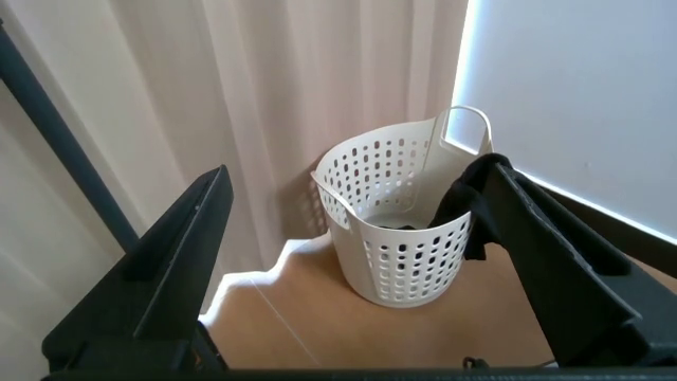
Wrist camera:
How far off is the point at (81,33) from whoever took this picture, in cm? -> 48.5 cm
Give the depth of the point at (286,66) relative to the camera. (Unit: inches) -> 27.4 in
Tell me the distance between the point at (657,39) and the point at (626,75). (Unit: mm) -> 81 mm
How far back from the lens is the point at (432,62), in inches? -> 39.0 in
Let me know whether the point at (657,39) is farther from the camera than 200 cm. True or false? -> False
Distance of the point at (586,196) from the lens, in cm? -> 95.3 cm
